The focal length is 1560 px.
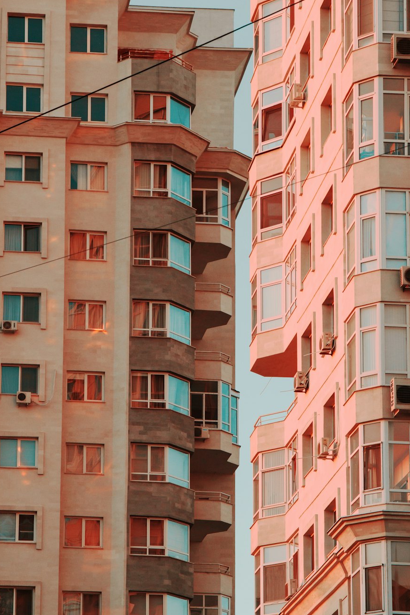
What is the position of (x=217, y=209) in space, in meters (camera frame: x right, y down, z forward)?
(0.51, -4.11, 65.48)

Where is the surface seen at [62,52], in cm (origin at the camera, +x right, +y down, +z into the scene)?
(-571, -1026, 6277)

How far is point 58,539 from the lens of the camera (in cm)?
5703

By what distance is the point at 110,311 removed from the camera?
60.6 m

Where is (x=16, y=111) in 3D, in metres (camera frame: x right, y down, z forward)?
(-7.48, -7.80, 62.09)

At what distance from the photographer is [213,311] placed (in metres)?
64.1

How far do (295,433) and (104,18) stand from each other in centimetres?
2360

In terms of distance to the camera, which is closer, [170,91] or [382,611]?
[382,611]

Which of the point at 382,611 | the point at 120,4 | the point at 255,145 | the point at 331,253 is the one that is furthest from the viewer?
the point at 120,4

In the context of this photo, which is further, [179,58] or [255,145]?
[179,58]

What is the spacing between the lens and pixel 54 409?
5873 centimetres

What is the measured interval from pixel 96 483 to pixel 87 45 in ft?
59.9

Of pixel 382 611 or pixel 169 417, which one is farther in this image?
pixel 169 417

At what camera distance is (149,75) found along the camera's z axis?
205 feet

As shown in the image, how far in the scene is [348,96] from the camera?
141 feet

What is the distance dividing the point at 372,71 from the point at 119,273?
824 inches

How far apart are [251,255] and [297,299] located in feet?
15.7

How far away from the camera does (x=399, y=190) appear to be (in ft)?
134

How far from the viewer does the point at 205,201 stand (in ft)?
215

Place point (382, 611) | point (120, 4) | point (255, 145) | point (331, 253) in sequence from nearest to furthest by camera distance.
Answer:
point (382, 611)
point (331, 253)
point (255, 145)
point (120, 4)

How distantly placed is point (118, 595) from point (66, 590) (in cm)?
192

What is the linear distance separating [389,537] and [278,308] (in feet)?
46.7

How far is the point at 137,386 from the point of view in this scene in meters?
59.6
